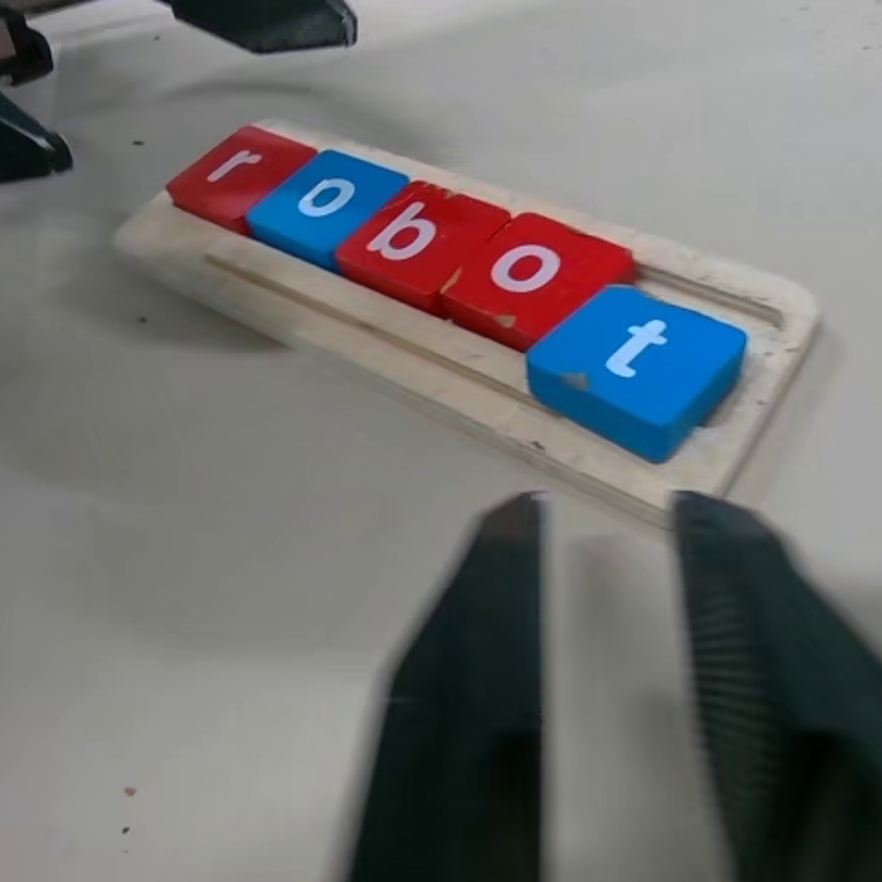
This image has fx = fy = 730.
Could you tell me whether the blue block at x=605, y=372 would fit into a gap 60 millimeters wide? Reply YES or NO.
YES

